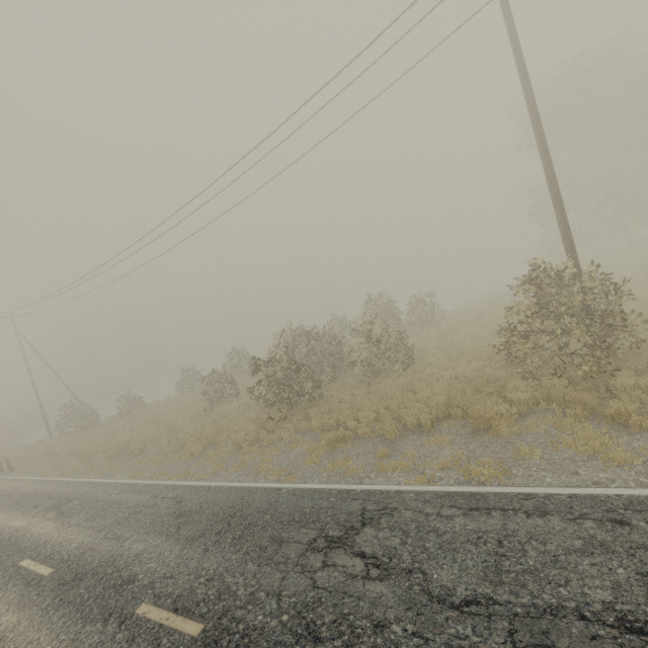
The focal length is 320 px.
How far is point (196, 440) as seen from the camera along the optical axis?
1457cm

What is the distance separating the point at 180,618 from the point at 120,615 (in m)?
1.46

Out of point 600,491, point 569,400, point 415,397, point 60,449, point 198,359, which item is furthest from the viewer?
point 198,359

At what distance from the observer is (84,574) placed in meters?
7.49

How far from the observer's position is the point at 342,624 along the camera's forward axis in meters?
4.45

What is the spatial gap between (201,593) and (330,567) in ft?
7.96

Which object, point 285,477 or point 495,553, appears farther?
point 285,477

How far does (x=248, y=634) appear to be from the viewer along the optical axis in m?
4.74

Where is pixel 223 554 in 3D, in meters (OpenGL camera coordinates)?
(-2.06, -4.72, -6.64)

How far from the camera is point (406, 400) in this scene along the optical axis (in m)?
11.3

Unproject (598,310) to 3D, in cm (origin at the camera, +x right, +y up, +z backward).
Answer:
(844, 42, -995)

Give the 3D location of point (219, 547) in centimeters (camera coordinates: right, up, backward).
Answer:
(-223, -476, -691)

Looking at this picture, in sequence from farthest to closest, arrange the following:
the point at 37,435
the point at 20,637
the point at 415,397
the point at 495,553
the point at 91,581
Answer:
the point at 37,435 > the point at 415,397 > the point at 91,581 > the point at 20,637 > the point at 495,553

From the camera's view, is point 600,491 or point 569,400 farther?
point 569,400

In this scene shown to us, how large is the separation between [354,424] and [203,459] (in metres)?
6.59

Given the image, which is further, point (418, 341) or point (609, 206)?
point (609, 206)

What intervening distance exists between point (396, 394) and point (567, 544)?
23.3 ft

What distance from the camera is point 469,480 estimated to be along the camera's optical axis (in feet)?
22.1

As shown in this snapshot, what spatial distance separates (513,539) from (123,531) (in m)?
9.61

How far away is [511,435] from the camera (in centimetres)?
783

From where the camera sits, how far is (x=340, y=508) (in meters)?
6.93
